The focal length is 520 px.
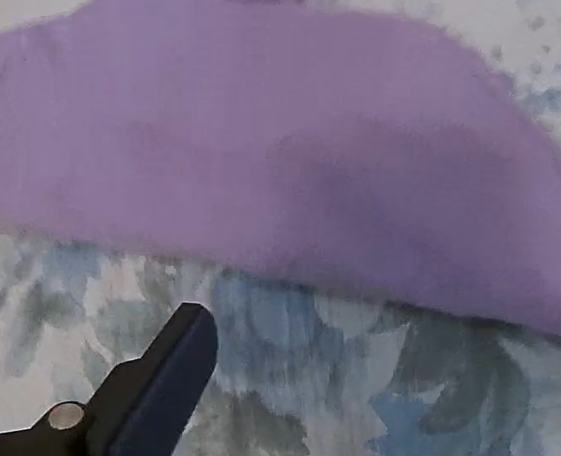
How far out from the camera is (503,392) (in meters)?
0.170

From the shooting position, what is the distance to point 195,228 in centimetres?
22.5

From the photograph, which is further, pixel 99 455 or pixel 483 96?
pixel 483 96

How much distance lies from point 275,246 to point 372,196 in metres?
0.044

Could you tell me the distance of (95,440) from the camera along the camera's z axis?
0.252 ft

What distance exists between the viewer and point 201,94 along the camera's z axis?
0.757 feet

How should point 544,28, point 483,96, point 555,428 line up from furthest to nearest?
point 544,28, point 483,96, point 555,428

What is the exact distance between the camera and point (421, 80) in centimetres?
20.1

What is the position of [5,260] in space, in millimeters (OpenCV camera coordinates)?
(-166, 23, 275)

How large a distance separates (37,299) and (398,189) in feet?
0.649

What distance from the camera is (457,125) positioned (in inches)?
7.51

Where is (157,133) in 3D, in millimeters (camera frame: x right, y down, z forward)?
(-59, -42, 234)

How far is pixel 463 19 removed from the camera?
0.771 ft

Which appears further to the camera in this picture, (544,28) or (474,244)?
(544,28)

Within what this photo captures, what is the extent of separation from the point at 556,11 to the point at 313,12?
127mm

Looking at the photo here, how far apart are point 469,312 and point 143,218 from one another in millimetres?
149

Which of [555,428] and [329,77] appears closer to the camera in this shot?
[555,428]

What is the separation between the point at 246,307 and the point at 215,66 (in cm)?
11.0

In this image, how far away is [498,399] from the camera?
0.558 ft

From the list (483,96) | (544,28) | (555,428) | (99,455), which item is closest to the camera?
(99,455)

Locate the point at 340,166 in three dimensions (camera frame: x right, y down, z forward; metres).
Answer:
(0.024, -0.024, 0.200)

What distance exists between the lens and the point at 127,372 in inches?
3.68

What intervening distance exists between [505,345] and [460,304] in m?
0.024
